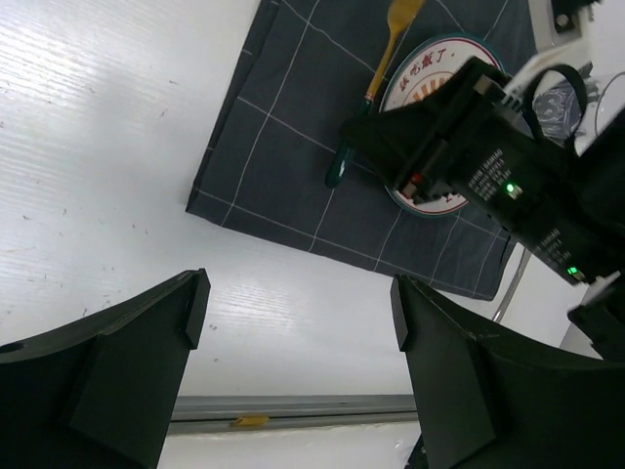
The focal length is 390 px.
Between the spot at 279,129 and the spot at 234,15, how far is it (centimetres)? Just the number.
10.0
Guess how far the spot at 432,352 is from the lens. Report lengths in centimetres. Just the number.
10.6
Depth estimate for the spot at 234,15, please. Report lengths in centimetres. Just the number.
31.5
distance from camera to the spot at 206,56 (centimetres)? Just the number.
31.5
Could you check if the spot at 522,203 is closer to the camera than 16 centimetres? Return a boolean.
False
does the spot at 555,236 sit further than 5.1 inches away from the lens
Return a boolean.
True
